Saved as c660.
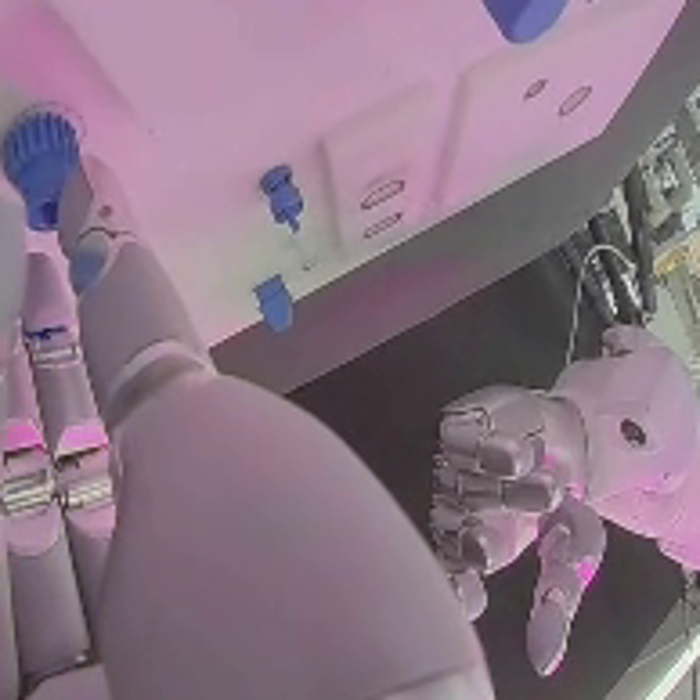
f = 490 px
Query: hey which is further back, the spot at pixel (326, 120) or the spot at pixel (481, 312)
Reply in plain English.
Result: The spot at pixel (481, 312) is further.
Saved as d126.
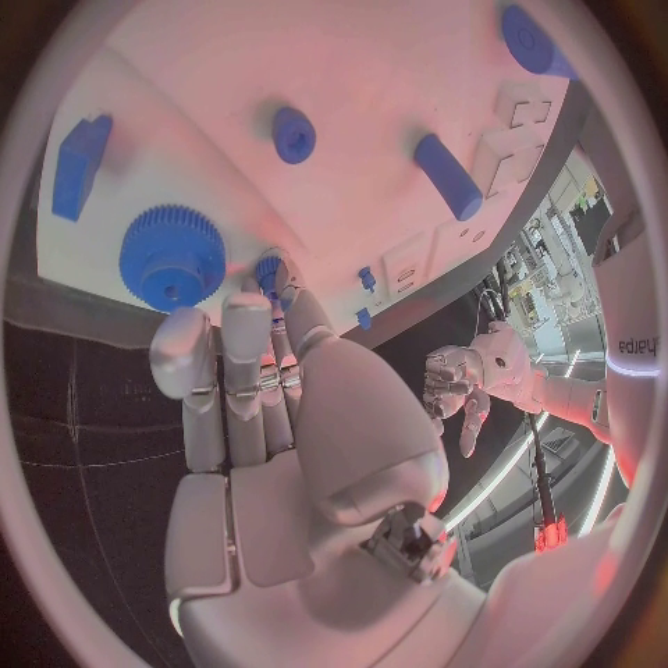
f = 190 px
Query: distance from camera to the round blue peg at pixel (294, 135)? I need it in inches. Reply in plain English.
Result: About 1.7 inches from the camera.
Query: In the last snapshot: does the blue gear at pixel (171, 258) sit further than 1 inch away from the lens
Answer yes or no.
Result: yes
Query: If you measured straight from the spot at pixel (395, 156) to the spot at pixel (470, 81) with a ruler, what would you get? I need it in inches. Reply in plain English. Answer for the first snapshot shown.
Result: 1.7 inches or so.
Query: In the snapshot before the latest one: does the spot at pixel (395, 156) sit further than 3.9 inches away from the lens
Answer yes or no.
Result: yes
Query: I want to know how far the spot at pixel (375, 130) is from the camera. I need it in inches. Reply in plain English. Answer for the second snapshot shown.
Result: Looks like 2.4 inches.
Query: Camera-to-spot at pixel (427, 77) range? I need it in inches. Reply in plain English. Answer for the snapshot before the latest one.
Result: 7.3 inches or so.
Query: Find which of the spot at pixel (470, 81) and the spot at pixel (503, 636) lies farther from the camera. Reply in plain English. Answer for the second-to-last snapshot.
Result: The spot at pixel (503, 636) is further away.
